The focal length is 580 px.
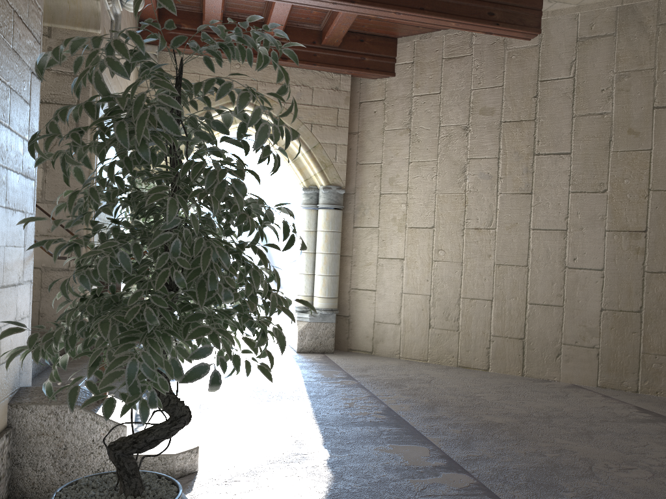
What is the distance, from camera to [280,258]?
783 centimetres

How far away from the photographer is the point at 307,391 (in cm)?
426

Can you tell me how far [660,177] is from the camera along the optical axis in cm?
475

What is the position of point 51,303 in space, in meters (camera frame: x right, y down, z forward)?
(-1.75, 0.17, 3.58)

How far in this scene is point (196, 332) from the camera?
1.34m

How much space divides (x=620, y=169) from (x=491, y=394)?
2.24 m

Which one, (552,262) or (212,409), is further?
(552,262)

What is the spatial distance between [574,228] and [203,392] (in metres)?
3.44

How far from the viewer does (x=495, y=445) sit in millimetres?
3184

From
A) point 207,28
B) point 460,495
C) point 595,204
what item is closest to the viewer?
point 460,495

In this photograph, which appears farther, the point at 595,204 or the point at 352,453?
the point at 595,204

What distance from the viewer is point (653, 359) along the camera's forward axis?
4763 mm

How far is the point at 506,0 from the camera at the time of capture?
4.66 m

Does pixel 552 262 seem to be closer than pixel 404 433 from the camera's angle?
No

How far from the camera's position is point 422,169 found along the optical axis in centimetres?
585

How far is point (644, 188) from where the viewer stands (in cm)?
481

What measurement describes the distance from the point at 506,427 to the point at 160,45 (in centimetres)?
302

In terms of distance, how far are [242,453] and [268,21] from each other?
161 inches

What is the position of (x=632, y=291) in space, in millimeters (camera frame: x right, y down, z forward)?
(2522, 127, 4851)

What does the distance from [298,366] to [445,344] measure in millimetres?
1505

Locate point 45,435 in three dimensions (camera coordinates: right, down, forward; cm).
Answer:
(-107, 59, 214)

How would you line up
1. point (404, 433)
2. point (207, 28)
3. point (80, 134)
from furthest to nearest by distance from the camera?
point (207, 28) → point (404, 433) → point (80, 134)

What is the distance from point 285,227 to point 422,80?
4673 mm
